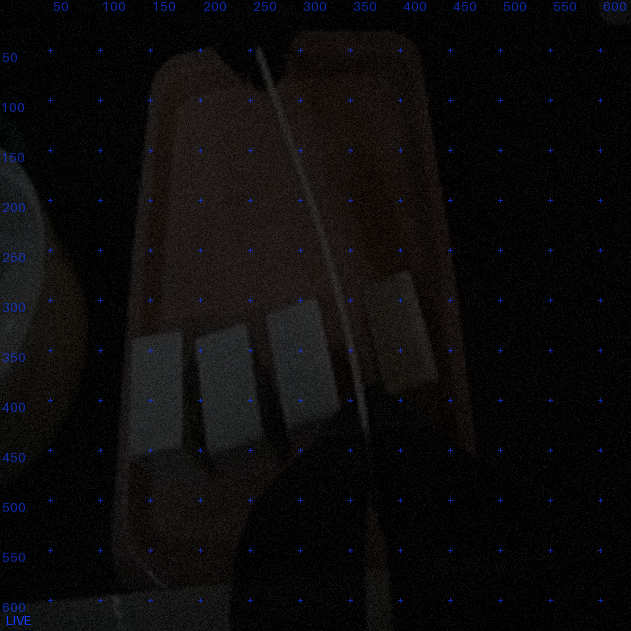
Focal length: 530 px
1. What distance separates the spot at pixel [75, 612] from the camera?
around 19.9 cm
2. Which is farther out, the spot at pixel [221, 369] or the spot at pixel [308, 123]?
the spot at pixel [308, 123]
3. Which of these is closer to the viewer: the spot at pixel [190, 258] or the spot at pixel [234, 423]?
the spot at pixel [234, 423]
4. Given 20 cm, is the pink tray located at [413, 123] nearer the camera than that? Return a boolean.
false
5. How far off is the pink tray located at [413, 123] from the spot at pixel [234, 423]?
around 16.8 cm
